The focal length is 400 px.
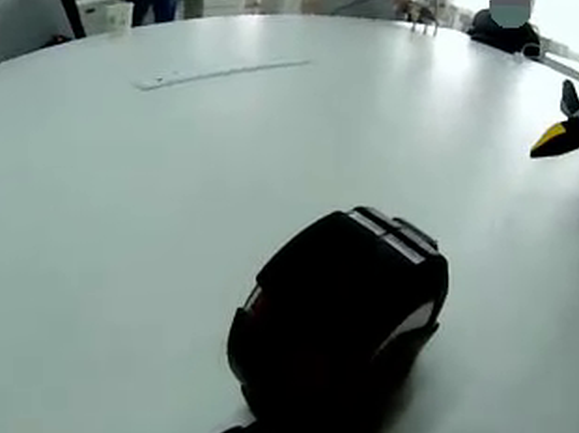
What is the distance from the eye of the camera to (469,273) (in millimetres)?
250

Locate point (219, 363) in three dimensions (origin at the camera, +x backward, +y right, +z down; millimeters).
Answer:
(-184, -36, 71)

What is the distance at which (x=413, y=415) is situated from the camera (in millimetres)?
164

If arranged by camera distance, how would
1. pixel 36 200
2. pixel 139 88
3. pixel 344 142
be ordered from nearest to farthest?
pixel 36 200, pixel 344 142, pixel 139 88

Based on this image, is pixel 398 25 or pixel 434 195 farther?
pixel 398 25

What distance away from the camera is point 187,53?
2.264 feet

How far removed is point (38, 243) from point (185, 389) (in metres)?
0.17

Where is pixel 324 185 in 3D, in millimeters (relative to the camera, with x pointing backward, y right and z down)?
(-322, 28, -25)

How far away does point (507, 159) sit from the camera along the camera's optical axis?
42.5 cm

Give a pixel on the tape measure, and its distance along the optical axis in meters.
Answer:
(337, 325), 0.112 meters

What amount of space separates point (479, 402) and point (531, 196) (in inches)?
10.62

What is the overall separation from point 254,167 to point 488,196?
0.22m

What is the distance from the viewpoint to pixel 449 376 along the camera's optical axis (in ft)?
0.60

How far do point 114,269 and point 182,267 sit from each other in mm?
44

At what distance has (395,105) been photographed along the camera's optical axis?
524mm

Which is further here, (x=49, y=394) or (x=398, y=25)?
(x=398, y=25)

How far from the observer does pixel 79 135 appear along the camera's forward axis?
0.39 m

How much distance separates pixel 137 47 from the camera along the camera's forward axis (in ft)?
2.47
